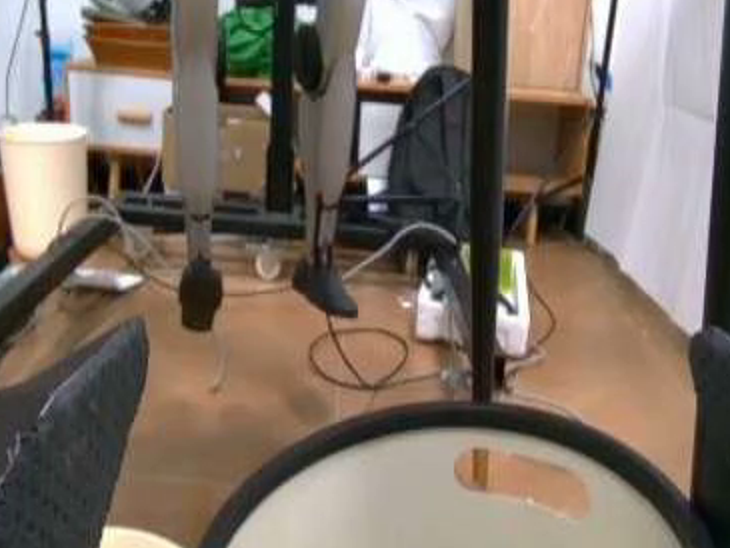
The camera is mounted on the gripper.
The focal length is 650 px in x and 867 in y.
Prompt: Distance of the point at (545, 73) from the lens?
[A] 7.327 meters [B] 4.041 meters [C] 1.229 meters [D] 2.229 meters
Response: D

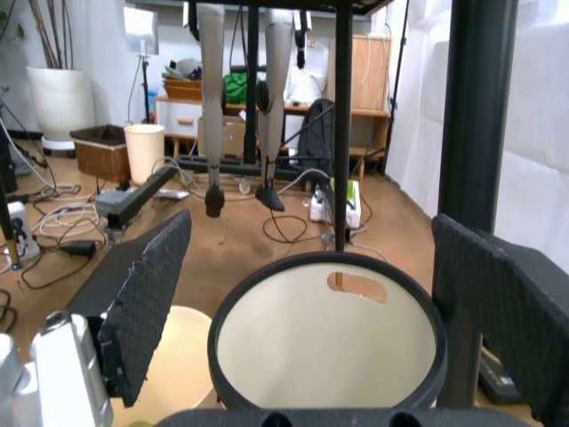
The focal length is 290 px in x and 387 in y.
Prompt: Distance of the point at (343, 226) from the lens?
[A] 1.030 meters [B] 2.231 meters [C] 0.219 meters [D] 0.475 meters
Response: A

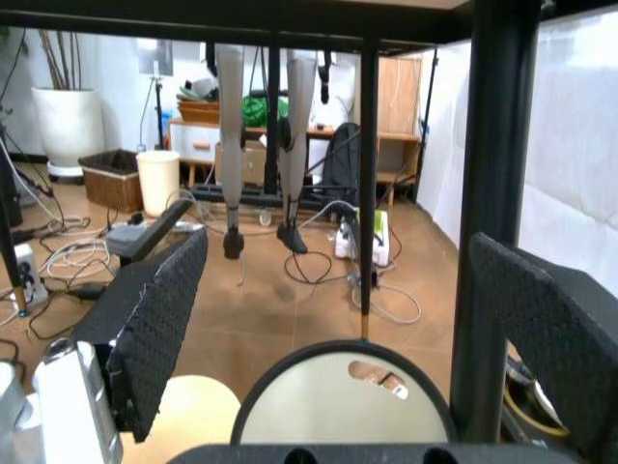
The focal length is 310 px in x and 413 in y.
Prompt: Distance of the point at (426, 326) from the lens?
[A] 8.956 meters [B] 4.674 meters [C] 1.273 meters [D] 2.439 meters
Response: C

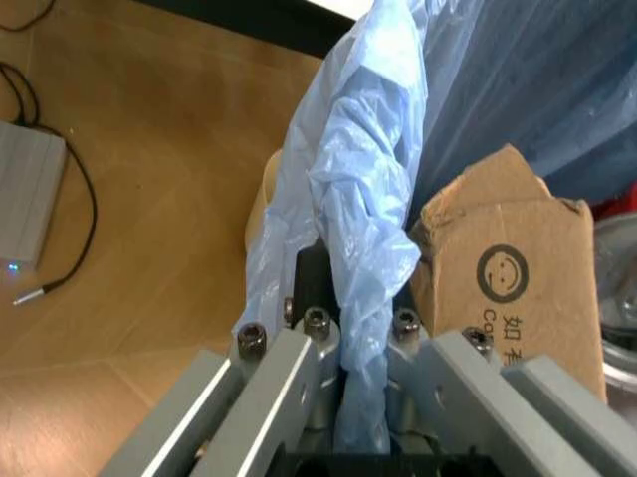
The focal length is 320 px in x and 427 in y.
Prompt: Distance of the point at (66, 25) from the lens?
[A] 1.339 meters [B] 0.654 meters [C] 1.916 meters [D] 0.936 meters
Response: D

